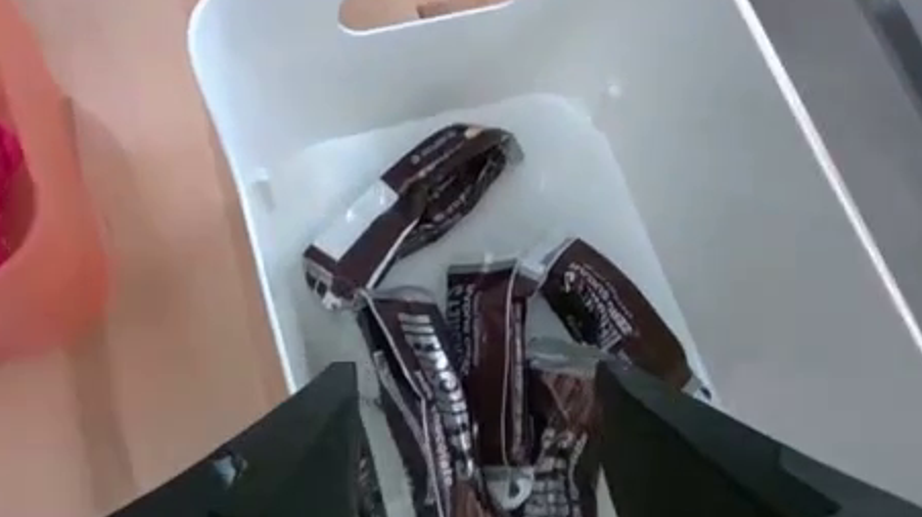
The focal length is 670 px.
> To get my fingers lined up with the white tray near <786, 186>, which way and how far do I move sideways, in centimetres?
Right by 8.0 centimetres.
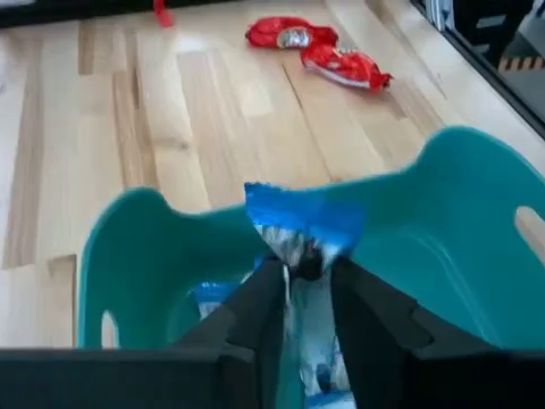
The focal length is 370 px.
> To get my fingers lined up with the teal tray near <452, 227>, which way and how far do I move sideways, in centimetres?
Right by 9.4 centimetres.
